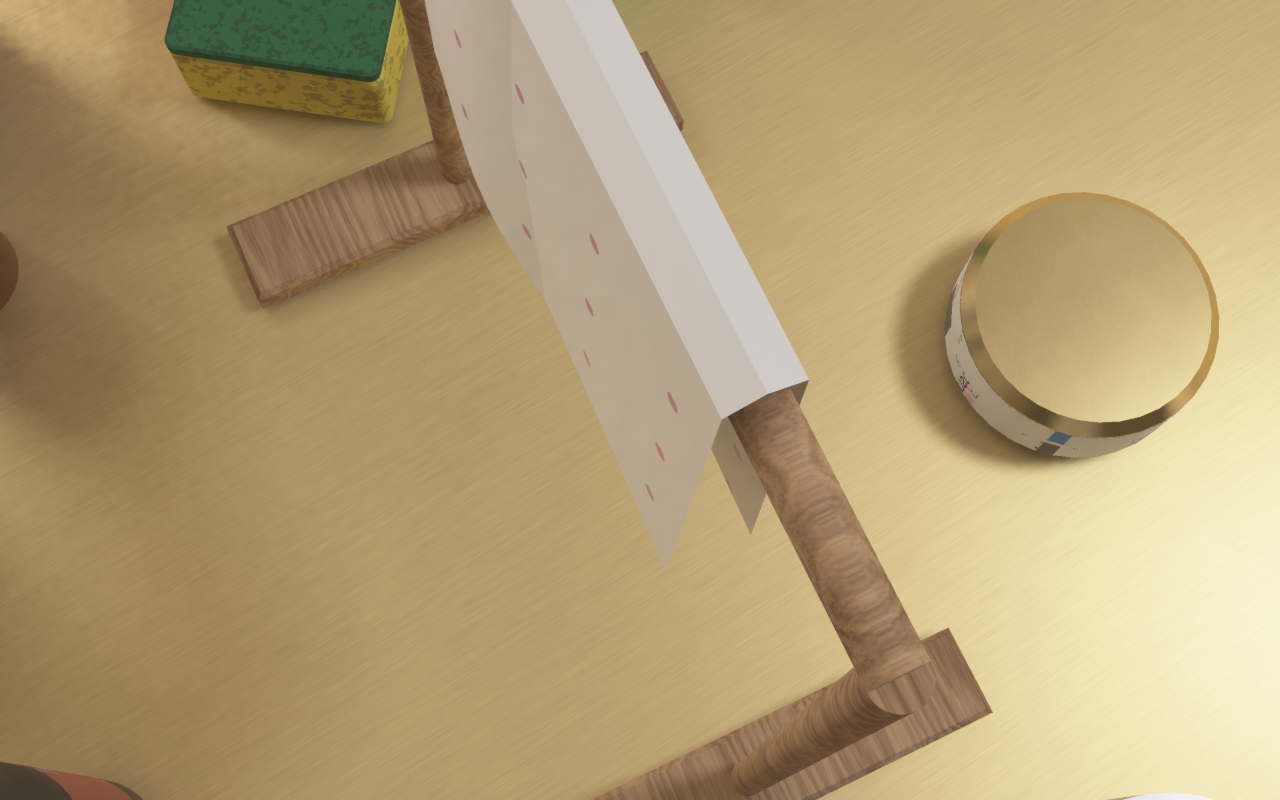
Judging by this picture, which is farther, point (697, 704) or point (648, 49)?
point (648, 49)

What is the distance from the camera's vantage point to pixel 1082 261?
1.756ft

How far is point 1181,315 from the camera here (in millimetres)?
530

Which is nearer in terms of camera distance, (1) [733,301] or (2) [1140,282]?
(1) [733,301]

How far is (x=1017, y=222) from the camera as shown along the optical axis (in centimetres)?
53.9

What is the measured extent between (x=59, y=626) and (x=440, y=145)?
0.657 feet

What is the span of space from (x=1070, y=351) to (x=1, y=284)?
0.357 metres

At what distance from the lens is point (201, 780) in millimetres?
519

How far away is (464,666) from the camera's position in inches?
20.88

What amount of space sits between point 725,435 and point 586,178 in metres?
0.093

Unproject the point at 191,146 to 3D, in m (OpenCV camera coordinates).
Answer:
(-0.159, -0.090, 0.579)

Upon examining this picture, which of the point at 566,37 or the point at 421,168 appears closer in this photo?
the point at 566,37

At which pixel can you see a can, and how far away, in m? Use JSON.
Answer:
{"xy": [1081, 325], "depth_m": 0.529}

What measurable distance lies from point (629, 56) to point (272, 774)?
33.3 cm

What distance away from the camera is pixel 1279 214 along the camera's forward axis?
579 millimetres

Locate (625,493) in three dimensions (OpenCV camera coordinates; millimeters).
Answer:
(-5, 31, 547)

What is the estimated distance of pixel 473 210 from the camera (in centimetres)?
56.4

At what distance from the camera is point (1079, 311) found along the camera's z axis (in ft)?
1.740
